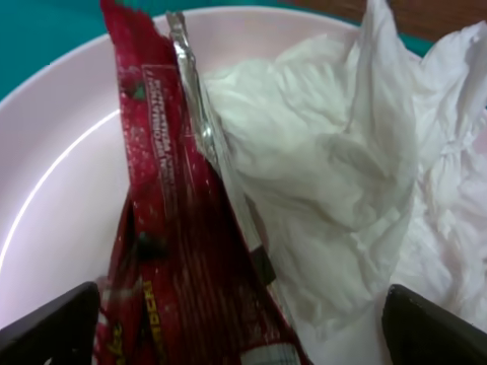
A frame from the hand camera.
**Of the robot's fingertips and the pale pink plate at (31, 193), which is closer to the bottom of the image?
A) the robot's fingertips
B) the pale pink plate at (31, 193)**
A

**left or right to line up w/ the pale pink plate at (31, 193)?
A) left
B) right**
A

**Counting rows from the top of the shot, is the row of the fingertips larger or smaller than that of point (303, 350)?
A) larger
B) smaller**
B

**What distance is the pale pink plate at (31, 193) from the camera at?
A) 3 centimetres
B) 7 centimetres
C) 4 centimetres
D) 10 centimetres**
D

